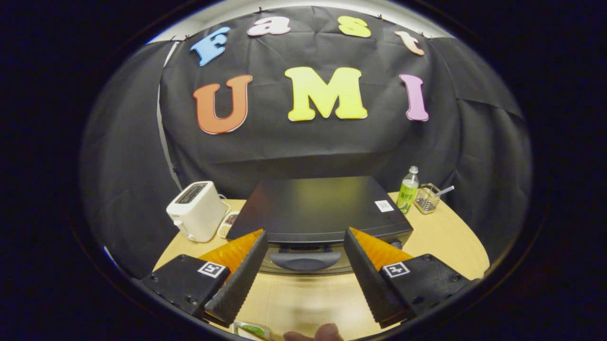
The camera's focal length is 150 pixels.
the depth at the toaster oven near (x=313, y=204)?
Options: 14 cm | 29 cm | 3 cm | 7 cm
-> 29 cm
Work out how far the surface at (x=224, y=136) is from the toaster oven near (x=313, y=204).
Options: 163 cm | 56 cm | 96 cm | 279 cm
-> 56 cm
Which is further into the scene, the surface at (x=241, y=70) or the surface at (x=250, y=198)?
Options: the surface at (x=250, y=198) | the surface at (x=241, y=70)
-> the surface at (x=241, y=70)
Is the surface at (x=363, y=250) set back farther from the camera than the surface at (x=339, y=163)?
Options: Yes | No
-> No
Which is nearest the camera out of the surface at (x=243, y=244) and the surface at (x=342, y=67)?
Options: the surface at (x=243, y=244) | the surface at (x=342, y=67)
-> the surface at (x=243, y=244)
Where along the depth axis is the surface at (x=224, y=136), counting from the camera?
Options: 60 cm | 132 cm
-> 60 cm
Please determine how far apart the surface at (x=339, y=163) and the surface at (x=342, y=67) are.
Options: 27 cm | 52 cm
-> 52 cm
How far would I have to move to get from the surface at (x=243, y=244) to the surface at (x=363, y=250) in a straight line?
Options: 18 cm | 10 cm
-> 10 cm
